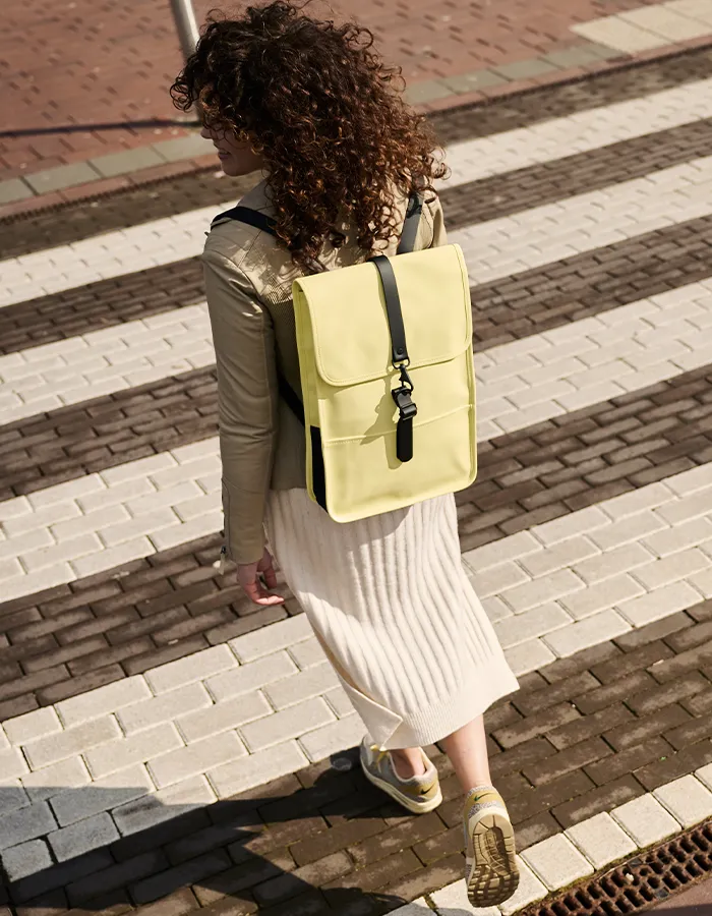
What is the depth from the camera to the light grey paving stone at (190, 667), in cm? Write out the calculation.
Edges: (148, 685), (233, 654)
Real size across the line of sight ~ 34.4 cm
Size in the image = sqrt((233 - 148)**2 + (685 - 654)**2) = 90 px
Focal length ~ 1270 px
Distance from the camera = focal length * real size / size in the image = 1270 * 34.4 / 90 = 485.4 cm
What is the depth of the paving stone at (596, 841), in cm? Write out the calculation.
Edges: (565, 831), (636, 850)
Real size across the line of sight ~ 22.7 cm
Size in the image = sqrt((636 - 565)**2 + (850 - 831)**2) = 73 px
Distance from the camera = focal length * real size / size in the image = 1270 * 22.7 / 73 = 394.9 cm
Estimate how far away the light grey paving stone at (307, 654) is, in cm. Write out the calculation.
Edges: (294, 662), (322, 651)
Real size across the line of sight ~ 11.6 cm
Size in the image = sqrt((322 - 294)**2 + (662 - 651)**2) = 30 px
Distance from the camera = focal length * real size / size in the image = 1270 * 11.6 / 30 = 491.1 cm
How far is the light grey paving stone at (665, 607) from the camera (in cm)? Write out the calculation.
Edges: (624, 618), (696, 590)
Real size across the line of sight ~ 29.7 cm
Size in the image = sqrt((696 - 624)**2 + (618 - 590)**2) = 77 px
Distance from the camera = focal length * real size / size in the image = 1270 * 29.7 / 77 = 489.9 cm
